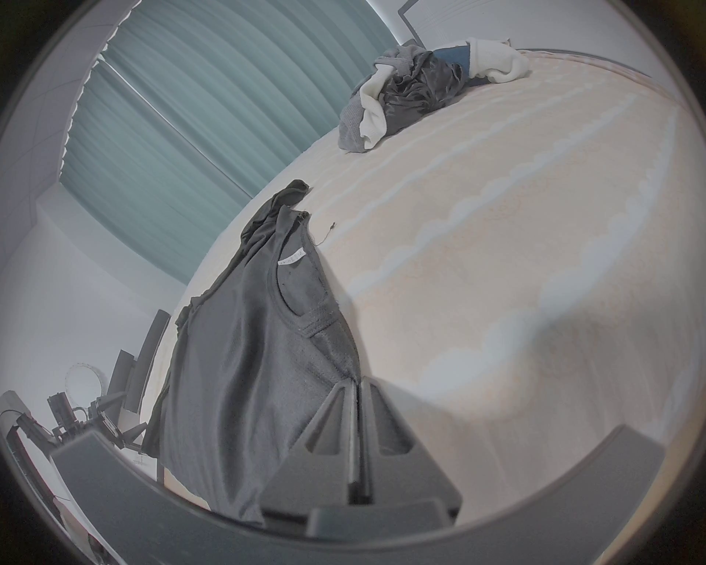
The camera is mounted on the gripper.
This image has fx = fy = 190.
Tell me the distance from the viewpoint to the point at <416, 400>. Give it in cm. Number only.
7.1
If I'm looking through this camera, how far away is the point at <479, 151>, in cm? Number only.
12.8
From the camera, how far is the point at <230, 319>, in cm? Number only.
22.1
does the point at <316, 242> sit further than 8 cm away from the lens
yes
